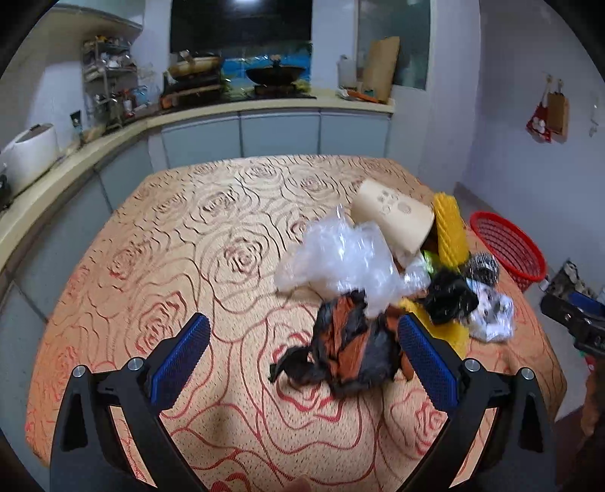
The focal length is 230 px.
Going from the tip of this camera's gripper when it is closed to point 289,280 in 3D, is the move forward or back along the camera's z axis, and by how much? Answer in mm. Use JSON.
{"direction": "forward", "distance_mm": 79}

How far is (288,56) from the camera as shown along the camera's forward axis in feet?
3.625

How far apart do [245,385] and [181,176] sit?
461 mm

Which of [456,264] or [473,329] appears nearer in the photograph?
[473,329]

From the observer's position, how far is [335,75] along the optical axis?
4.093 ft

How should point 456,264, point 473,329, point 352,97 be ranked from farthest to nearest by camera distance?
point 352,97
point 456,264
point 473,329

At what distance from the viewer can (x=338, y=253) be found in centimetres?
19.1

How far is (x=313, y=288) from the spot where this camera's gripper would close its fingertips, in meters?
0.091

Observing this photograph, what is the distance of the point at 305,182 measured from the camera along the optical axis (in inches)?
16.30

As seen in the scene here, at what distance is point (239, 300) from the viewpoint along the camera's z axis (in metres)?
0.220

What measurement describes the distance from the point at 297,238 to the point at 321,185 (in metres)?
0.160

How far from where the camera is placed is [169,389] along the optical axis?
0.063 m

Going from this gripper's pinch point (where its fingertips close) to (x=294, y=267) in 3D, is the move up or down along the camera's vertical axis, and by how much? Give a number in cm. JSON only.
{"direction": "up", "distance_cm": 2.1}

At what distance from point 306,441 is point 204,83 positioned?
124.5cm

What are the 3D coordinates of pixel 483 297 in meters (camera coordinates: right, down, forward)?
(0.189, 0.048, 0.186)

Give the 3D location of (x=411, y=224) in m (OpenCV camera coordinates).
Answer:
(0.108, -0.027, 0.210)

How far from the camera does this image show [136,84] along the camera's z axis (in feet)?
2.920

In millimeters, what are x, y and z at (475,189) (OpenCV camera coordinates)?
(1789, -639, 1848)

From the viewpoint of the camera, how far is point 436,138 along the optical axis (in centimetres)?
83.1

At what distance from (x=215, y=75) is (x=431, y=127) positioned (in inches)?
40.24

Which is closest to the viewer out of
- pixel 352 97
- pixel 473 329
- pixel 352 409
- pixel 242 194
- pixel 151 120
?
pixel 352 409

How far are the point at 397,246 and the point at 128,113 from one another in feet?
4.654

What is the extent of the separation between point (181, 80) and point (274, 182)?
1031 millimetres

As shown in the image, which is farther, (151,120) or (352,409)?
(151,120)

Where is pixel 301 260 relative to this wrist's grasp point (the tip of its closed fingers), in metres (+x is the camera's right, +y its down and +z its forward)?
(0.000, -0.027, 0.070)

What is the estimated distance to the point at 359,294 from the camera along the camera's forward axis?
0.552 feet

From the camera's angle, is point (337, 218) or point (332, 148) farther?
point (332, 148)
